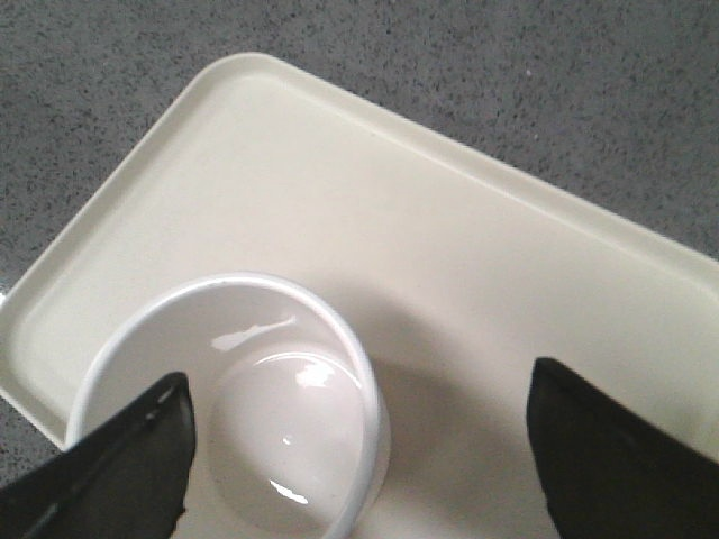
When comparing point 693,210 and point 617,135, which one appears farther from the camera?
point 617,135

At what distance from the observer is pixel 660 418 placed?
21.9cm

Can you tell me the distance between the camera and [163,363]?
208 mm

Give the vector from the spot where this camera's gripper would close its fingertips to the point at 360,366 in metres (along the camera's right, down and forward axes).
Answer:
(-0.002, 0.003, 0.056)

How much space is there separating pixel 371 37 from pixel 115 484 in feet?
0.956

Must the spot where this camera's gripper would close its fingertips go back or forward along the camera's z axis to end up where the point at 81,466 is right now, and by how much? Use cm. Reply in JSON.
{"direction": "back", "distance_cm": 3.8}

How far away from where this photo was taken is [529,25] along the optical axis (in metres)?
0.306

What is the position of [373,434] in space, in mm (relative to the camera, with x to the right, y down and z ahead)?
(3, 56, 176)

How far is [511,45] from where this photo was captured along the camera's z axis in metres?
0.302

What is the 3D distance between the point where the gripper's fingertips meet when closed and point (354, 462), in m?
0.128

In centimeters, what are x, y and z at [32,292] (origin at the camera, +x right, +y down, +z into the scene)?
(-16.9, 1.8, 28.4)

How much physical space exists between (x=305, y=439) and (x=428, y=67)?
0.204 metres

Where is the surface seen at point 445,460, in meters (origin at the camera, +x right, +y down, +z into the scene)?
(0.034, 0.084, 0.227)

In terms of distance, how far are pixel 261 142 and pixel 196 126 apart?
0.042 m

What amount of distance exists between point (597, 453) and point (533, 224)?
0.598 ft

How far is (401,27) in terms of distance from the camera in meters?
0.319

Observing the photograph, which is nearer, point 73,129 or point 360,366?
point 360,366

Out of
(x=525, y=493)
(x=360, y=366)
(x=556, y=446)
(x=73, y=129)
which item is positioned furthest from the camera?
(x=73, y=129)

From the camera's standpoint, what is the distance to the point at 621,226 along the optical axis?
245 millimetres

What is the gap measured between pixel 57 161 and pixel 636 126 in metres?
0.316

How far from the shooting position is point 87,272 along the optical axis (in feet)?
0.951

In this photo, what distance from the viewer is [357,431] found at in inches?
9.33

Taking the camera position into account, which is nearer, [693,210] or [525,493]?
[525,493]

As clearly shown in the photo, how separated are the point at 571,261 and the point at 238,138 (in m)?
0.186

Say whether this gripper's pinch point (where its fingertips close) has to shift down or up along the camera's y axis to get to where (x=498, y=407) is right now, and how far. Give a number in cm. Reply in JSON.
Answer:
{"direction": "down", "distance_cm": 3.1}

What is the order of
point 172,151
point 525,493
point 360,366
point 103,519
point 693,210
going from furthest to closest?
1. point 172,151
2. point 693,210
3. point 525,493
4. point 360,366
5. point 103,519

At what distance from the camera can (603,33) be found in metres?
0.296
